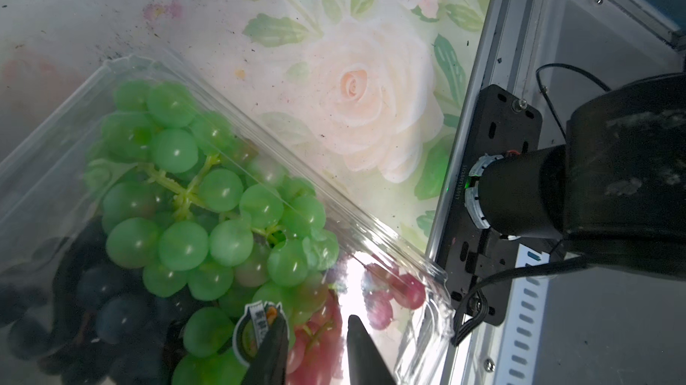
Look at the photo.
How far to the left or right of where the gripper is pointing is the mixed grape box located at (150, 227)?
A: 2.6 in right
B: 2.6 in left
B

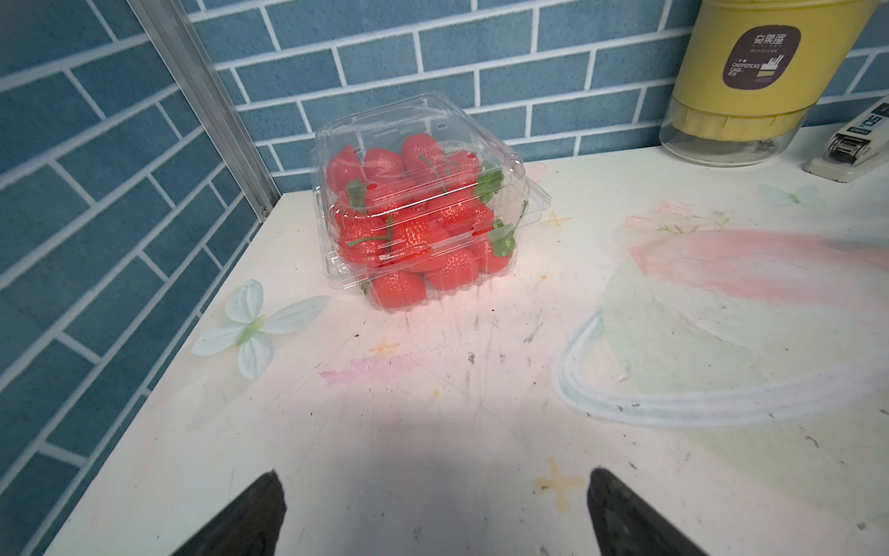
How far to the left or right of where the gripper is pointing is the small round label located at (764, 51)?
A: 10.0 in right
B: 10.0 in left
A

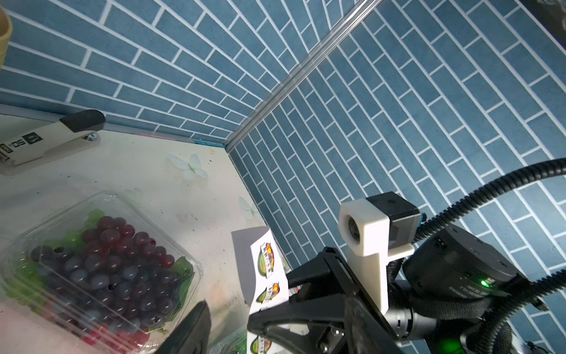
How far to the left or right of where the gripper is pointing is the stapler located at (69, 135)?
A: 12.8 in left
B: 12.8 in right
A

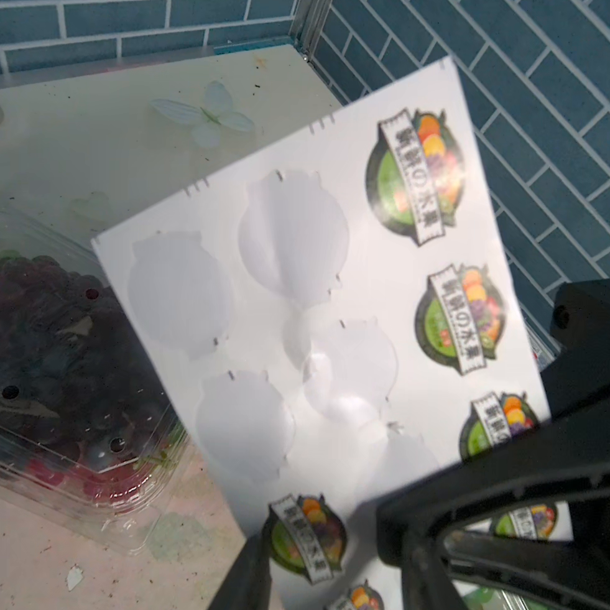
How far to the left or right of where the gripper is pointing is the sticker sheet located at (313, 283) (inches)?
0.2 in left.

